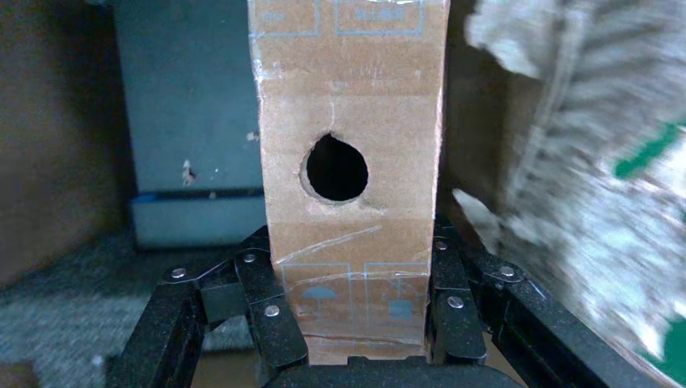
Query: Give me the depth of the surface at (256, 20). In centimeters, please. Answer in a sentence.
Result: The distance between the lens and the surface at (256, 20) is 8.5 centimeters.
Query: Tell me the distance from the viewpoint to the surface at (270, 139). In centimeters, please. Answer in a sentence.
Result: From the lens, the surface at (270, 139) is about 9.5 centimeters away.
